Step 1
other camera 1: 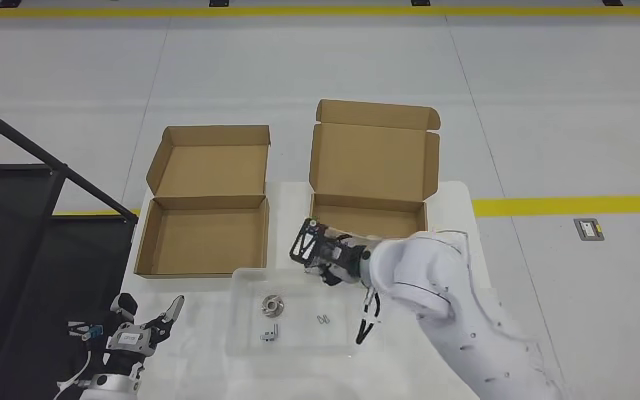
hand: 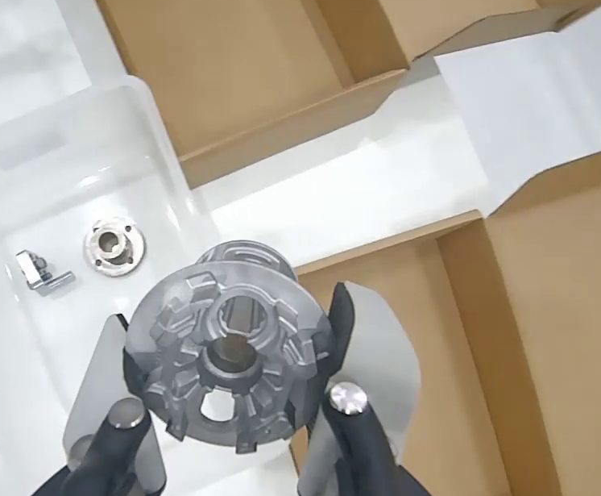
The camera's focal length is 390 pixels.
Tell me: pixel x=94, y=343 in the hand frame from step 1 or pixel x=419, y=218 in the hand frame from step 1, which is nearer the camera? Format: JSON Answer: {"value": "pixel x=94, y=343 in the hand frame from step 1"}
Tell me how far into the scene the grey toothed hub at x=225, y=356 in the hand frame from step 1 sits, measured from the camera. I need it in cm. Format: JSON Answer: {"value_cm": 10.5}
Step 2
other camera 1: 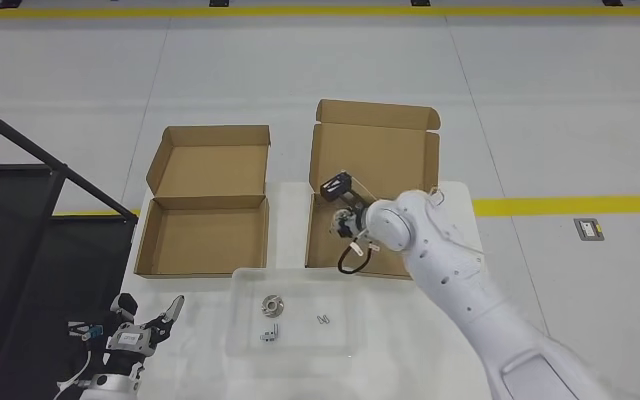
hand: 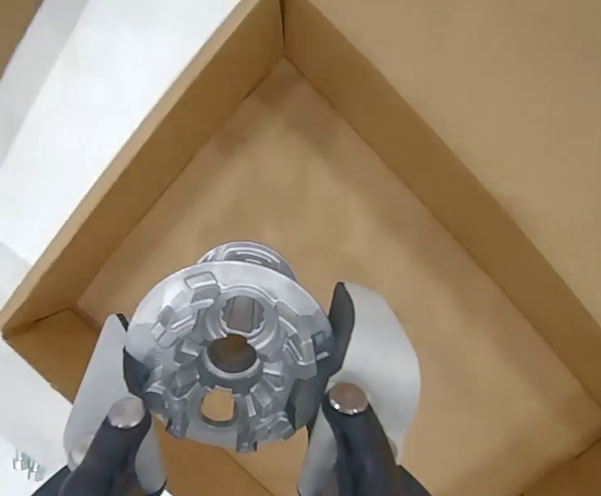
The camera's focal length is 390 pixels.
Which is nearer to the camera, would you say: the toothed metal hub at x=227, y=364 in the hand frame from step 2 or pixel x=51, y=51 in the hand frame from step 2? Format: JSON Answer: {"value": "toothed metal hub at x=227, y=364 in the hand frame from step 2"}
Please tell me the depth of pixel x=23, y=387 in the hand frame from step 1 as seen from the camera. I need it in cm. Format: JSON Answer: {"value_cm": 31.5}
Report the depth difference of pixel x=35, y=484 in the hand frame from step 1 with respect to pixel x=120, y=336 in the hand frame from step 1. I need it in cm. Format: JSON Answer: {"value_cm": 20.6}
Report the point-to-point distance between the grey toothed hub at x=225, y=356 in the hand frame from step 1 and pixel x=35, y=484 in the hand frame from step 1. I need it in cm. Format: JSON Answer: {"value_cm": 35.6}
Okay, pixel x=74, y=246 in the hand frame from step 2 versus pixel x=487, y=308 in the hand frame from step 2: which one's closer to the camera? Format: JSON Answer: {"value": "pixel x=74, y=246 in the hand frame from step 2"}
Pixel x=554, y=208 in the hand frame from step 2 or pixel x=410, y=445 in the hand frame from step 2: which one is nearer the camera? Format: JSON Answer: {"value": "pixel x=554, y=208 in the hand frame from step 2"}
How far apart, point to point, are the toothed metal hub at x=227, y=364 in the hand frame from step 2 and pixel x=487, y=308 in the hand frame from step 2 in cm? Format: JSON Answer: {"value_cm": 20.0}
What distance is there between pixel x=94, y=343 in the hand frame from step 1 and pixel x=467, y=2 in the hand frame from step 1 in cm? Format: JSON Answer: {"value_cm": 49.4}
